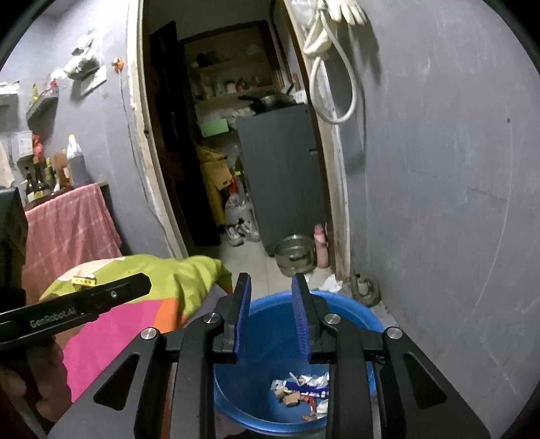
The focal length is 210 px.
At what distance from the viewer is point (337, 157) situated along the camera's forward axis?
28.79 inches

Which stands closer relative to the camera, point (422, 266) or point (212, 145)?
point (422, 266)

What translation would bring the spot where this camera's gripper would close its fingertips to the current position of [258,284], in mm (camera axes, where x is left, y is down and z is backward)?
(54, 285, -957)

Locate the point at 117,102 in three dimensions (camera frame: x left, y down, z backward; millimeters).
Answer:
(624, -509, -577)

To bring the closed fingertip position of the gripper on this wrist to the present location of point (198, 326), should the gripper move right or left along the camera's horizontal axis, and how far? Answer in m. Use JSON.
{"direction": "left", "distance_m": 0.028}

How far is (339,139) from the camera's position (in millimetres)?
701

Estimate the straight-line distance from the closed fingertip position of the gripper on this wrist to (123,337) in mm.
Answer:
228

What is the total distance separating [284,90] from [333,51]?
3.898ft

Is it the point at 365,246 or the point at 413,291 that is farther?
the point at 365,246

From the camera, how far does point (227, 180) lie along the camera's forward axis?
5.499ft

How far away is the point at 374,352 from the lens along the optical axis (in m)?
0.061

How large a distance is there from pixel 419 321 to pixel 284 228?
2.895 feet

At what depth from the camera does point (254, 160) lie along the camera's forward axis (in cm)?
106.5

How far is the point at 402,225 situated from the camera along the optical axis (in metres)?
0.562

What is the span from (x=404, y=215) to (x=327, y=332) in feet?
2.013

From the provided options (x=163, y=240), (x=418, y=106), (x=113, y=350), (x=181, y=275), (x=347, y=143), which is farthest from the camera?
(x=163, y=240)

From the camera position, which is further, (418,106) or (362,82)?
(362,82)

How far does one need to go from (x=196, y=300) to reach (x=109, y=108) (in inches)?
34.49

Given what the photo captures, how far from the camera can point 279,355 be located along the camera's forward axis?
39.7cm

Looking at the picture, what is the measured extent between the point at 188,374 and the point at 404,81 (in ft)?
2.057

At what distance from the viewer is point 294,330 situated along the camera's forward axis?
387 millimetres

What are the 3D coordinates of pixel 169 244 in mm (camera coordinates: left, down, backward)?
(424, 83, -821)

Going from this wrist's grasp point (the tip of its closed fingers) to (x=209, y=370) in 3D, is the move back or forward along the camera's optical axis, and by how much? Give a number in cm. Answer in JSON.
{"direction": "back", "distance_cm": 7.8}

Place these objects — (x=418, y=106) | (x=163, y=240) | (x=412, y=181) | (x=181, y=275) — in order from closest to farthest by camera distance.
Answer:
(x=181, y=275)
(x=418, y=106)
(x=412, y=181)
(x=163, y=240)

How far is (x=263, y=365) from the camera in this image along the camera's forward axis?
0.376 meters

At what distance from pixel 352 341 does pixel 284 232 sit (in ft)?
3.817

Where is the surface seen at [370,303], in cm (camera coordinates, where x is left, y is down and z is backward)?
(-44.0, 33.8, -77.1)
